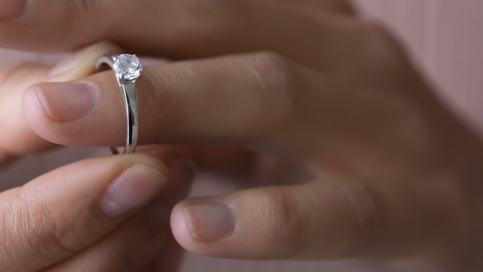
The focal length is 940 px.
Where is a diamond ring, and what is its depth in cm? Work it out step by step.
Pixel: (129, 90)
Opposite edges: (121, 55), (133, 150)
Size in pixels = sqrt((133 - 121)^2 + (150 - 55)^2) = 96 px
Actual size: about 2.1 cm
Distance from the camera = focal length * actual size / size in pixels = 940 * 2.1 / 96 = 20.6 cm
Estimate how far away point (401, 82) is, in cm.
24.6
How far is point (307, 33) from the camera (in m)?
0.24
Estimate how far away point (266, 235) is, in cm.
21.1
